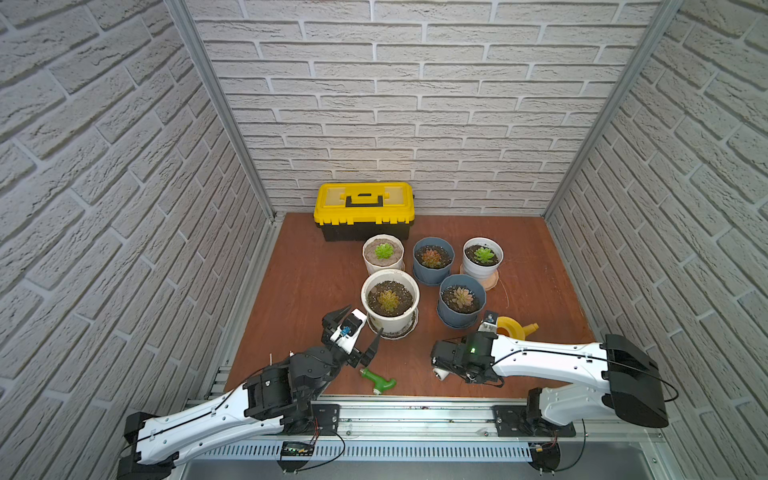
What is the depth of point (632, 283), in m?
0.818
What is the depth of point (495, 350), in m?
0.544
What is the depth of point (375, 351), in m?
0.611
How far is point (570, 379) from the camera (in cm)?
46.9
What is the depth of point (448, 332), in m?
0.911
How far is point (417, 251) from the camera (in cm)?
99.8
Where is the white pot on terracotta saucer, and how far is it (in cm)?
(482, 256), 97.1 cm
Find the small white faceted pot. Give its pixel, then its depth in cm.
(380, 252), 94.9 cm
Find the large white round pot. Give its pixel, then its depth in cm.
(390, 297), 85.5 cm
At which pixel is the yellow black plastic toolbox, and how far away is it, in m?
(355, 215), 1.018 m
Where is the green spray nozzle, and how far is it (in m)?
(381, 385), 0.797 m
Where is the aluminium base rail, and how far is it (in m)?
(429, 430), 0.747 m
